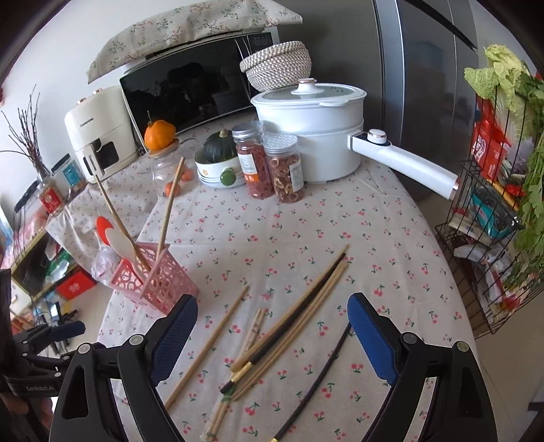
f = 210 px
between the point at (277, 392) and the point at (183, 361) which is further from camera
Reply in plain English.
The point at (183, 361), by depth.
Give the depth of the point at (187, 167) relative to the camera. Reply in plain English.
49.4 cm from the camera.
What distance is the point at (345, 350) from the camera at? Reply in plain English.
About 20.6 cm from the camera.
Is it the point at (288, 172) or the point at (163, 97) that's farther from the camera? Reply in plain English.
Probably the point at (163, 97).
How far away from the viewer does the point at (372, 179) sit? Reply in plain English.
About 39.9 cm.
